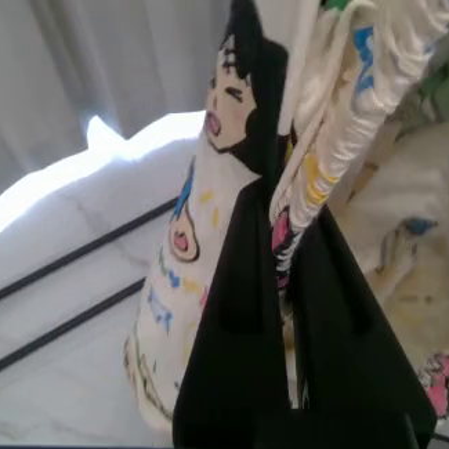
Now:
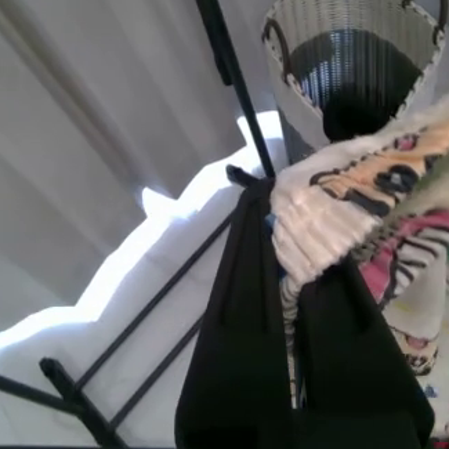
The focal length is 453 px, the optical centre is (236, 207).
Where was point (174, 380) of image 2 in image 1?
[54, 359]
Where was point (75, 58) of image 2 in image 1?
out of view
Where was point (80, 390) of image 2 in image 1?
out of view
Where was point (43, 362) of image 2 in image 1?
out of view
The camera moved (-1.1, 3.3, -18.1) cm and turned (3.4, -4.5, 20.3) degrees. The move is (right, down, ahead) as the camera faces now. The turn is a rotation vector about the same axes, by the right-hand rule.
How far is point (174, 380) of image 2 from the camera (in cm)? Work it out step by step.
Match in image 1: (54, 359)
Lens distortion: small
Corrected for the turn = (54, 359) rotated by (-3.4, 4.5, -20.3) degrees = (157, 433)
Parallax in y = 433 - 380 = 53 px
Pixels from centre = 433 - 207 = 226 px
Depth = (focal length · move down - pixels from centre · move ahead) / parallax = (453 · 3.3 - 226 · (-18.1)) / 53 = (1494.9 - (-4090.6)) / 53 = 5585.5 / 53 = 105.4 cm
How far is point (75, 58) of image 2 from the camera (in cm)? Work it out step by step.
Match in image 1: out of view, so can't triangulate
Estimated depth ≈ 99.1 cm
